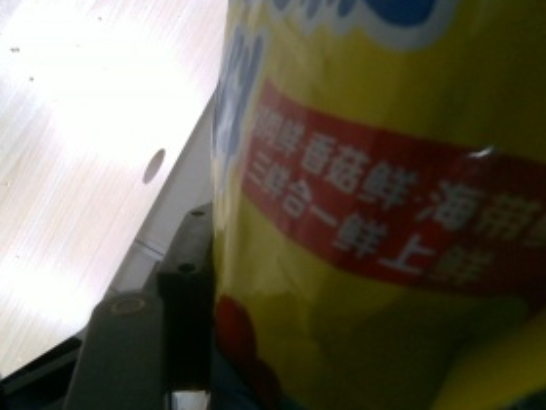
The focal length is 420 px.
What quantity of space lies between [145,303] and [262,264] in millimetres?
26

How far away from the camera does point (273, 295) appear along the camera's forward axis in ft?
0.206

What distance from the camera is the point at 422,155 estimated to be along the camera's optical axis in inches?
1.91

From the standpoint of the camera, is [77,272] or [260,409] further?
[77,272]

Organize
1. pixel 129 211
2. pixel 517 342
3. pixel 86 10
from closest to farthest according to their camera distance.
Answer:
pixel 517 342, pixel 86 10, pixel 129 211

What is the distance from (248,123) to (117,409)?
4.3 centimetres

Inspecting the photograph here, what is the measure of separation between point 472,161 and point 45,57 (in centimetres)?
25.2

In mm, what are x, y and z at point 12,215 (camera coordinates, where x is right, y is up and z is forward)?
(-177, -7, 281)

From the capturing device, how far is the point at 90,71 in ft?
0.932

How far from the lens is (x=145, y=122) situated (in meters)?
0.426

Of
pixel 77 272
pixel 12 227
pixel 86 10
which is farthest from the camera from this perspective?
pixel 77 272

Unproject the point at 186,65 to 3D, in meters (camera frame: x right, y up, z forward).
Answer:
(-0.095, 0.152, 0.461)

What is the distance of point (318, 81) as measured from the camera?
53 mm

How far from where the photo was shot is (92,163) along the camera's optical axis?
14.06 inches

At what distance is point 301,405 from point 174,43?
1.301ft

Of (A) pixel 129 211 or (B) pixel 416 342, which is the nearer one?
(B) pixel 416 342

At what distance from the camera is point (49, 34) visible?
227 millimetres

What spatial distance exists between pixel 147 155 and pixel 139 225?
15.2 cm

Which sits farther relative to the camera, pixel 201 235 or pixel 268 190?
pixel 201 235

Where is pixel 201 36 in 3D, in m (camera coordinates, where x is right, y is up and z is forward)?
(-0.078, 0.185, 0.462)

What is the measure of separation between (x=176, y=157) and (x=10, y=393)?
0.560m

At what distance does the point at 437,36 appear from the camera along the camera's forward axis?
0.146ft

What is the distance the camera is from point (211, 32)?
0.486 meters
